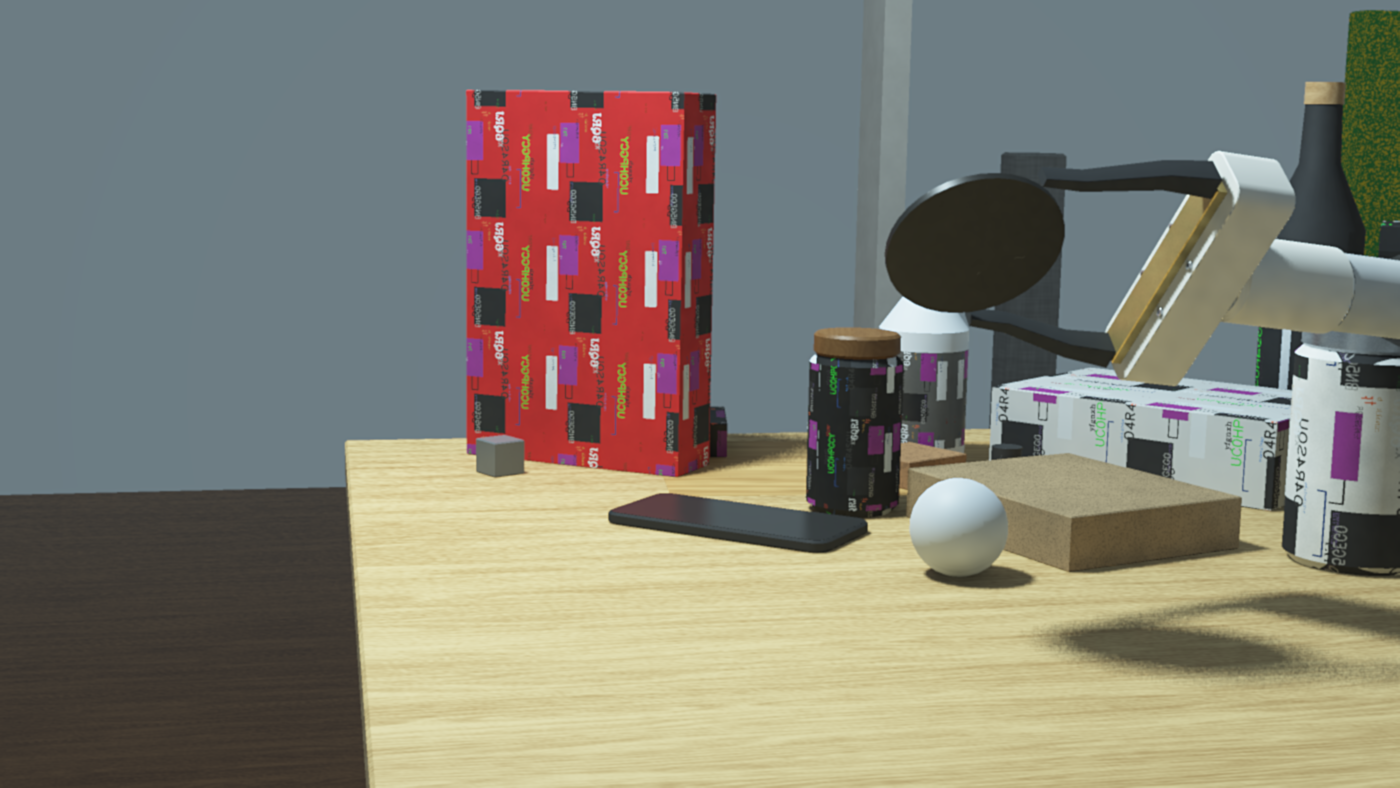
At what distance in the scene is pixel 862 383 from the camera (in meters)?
1.172

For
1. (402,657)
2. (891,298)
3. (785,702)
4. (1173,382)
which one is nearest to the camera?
(785,702)

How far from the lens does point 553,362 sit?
4.416ft

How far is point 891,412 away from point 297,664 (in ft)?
9.526

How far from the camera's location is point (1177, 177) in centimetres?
88.4

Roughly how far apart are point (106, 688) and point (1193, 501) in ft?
9.960

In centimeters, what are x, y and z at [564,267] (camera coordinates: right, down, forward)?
(-10.2, -9.5, 133.1)

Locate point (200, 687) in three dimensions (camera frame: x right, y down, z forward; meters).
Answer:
(-1.037, 0.609, 3.682)

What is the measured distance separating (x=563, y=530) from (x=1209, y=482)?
0.467 m

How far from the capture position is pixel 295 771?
322.1 cm

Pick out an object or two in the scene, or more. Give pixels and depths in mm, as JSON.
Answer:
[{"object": "box", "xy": [591, 275], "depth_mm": 1323}, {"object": "cube", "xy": [500, 456], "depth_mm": 1302}]

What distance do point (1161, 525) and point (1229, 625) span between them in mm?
145

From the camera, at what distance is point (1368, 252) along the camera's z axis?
10.755ft

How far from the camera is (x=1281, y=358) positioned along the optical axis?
4.614 feet

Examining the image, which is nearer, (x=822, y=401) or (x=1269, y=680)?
(x=1269, y=680)

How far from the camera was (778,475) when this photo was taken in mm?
1330

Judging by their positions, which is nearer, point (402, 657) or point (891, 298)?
point (402, 657)

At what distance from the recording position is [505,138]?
1339 millimetres
